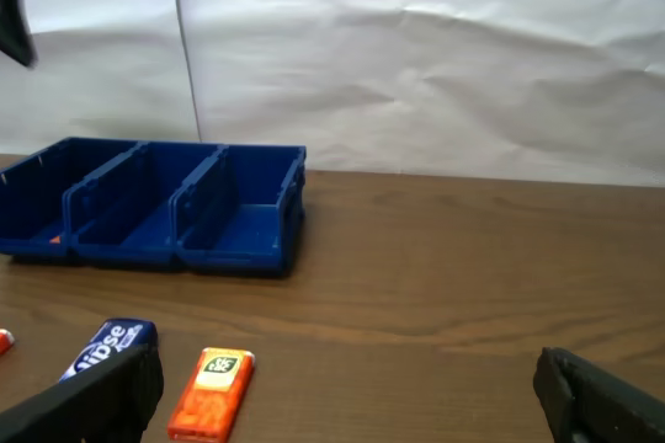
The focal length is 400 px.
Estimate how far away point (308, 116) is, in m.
0.571
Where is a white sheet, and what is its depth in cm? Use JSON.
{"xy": [104, 87], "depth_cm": 57.8}
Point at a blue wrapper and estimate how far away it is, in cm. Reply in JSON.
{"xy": [123, 332], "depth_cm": 29.3}
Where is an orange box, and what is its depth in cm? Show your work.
Location: (205, 412)
Edges: (186, 386), (238, 405)
Apparent span = √((238 - 186)² + (405 - 386)²) = 55 px
Real span ≈ 3.7 cm
Distance = focal length · real span / apparent span = 400 · 3.7 / 55 = 26.9 cm
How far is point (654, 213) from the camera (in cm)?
52.5
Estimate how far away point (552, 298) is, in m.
0.375
